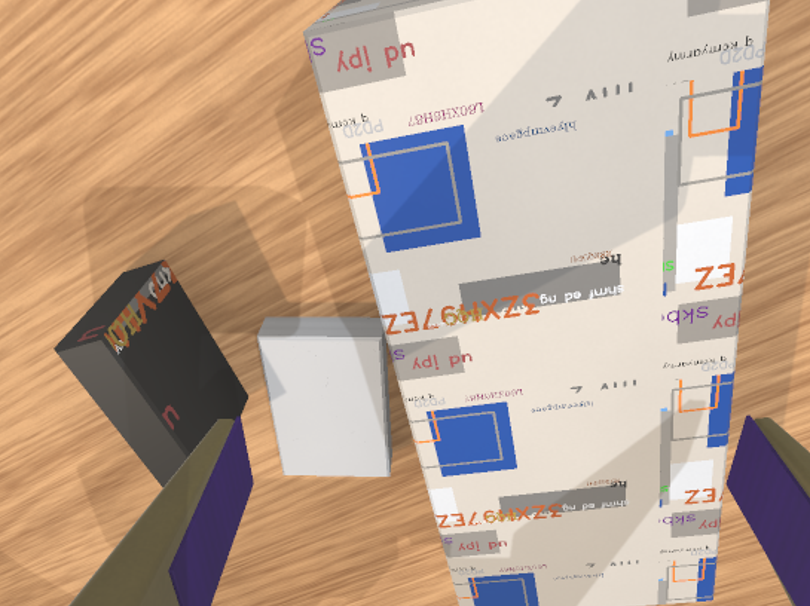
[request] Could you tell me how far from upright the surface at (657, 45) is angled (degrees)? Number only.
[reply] 90
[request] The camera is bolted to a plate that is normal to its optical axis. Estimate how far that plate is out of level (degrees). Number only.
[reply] 31
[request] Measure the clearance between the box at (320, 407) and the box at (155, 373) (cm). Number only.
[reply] 1.0
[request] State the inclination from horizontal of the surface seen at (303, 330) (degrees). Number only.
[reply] 88
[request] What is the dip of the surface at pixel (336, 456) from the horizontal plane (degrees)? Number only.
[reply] 0
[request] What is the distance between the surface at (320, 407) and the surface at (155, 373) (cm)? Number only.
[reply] 4.8
